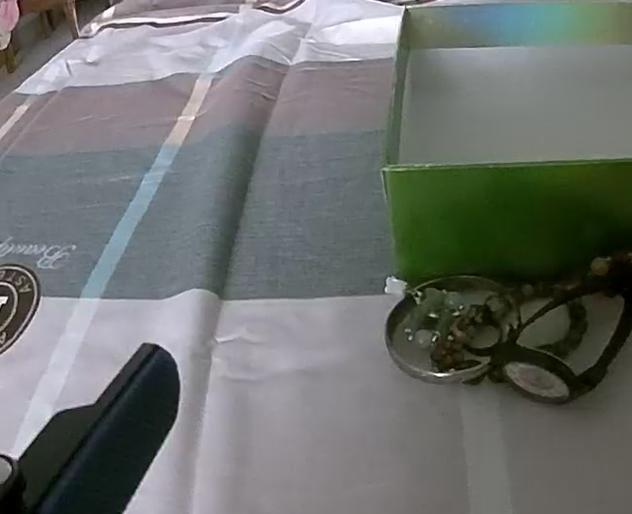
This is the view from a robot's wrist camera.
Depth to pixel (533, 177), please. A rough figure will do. About 0.23 metres.
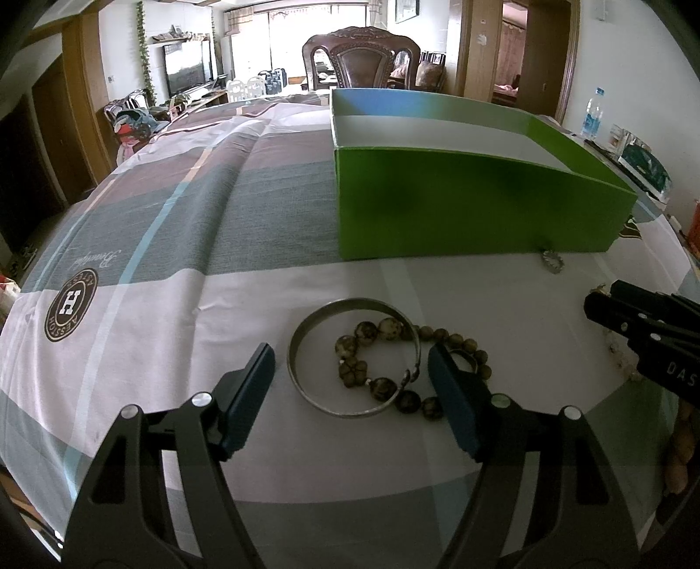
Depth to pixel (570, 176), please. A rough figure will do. About 0.12 metres.
